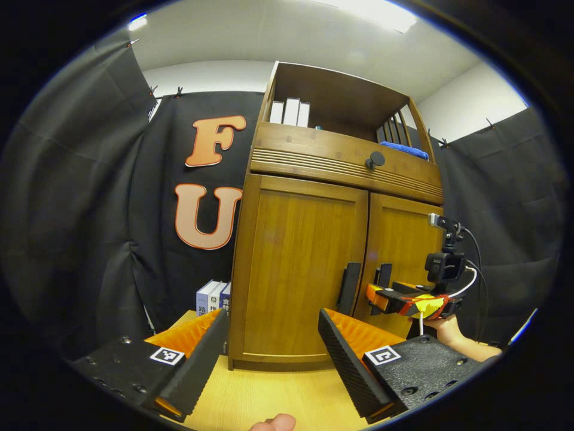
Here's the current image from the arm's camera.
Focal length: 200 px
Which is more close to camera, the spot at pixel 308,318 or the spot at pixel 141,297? spot at pixel 308,318
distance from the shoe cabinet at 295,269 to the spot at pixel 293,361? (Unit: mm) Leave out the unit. 304
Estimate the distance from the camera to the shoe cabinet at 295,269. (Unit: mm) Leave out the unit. 375
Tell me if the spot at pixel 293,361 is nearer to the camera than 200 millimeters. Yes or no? no
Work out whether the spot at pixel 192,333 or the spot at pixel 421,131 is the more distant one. spot at pixel 421,131
